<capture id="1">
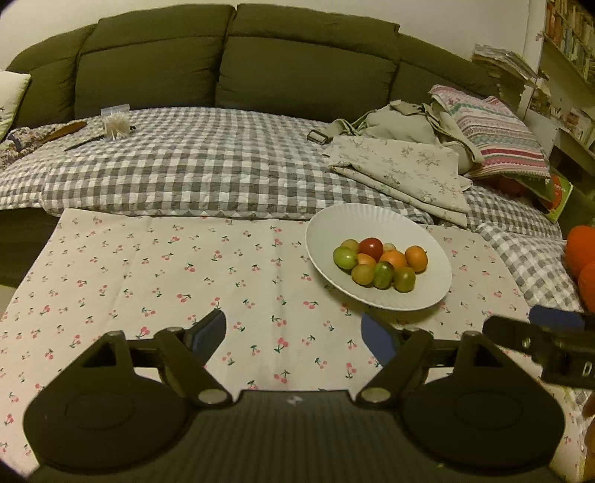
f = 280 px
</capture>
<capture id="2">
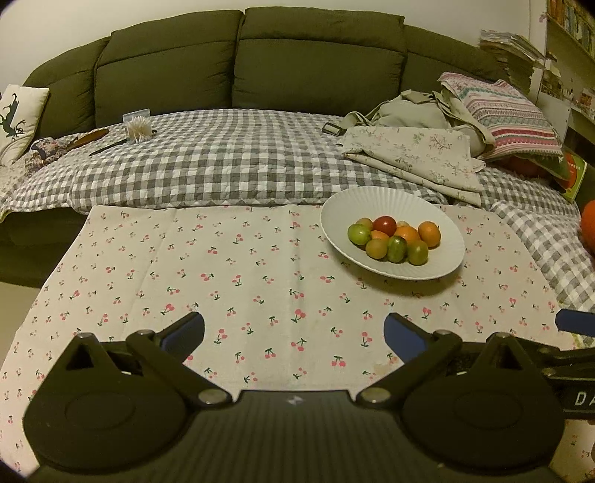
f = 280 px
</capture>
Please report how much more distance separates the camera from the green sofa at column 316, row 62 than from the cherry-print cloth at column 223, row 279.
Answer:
It's 42.1 centimeters deeper.
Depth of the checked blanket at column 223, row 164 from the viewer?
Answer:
Roughly 45.9 centimeters.
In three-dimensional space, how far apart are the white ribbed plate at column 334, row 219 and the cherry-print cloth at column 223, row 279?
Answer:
I get 17.4 centimeters.
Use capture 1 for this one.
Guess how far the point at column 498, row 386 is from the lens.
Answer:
The depth is 5.2 centimeters.
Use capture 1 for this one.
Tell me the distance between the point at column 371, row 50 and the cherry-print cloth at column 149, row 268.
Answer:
Approximately 91.4 centimeters.
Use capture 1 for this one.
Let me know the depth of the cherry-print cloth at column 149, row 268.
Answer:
About 33.1 centimeters from the camera.
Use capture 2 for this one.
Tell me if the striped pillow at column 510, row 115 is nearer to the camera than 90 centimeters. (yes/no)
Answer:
yes
